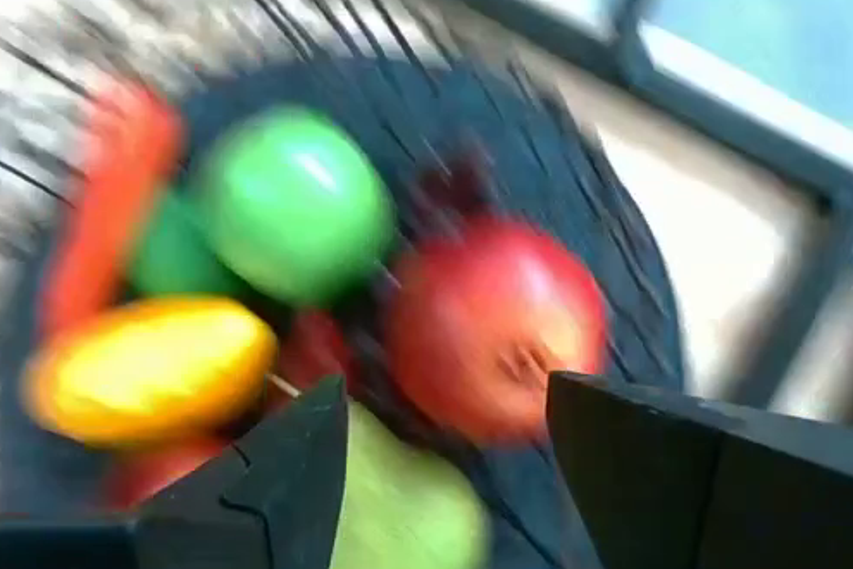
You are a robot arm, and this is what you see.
**how much left or right till im lined up with the green pear near (409, 559)
In inches, please.**
left by 0.3

**Is the red fruit near (149, 469) left or right of the gripper, and by how much, in inches?**
left by 4.4

**Please find the distance between the wrinkled red chilli pepper and the gripper's fingertips. In inches, please. Number only.**
8.6

**Would moving the gripper 1 inch in its pointing direction leave it still before the green pear near (409, 559)? Yes or no?**
Yes

**Measure how far the red fruit near (149, 469) sits above or below the gripper's centerline in the wrist view. In inches, please.**
down by 3.5

**How much approach distance remains between the fingertips and the red fruit near (149, 469), in inches? Number only.**
3.5

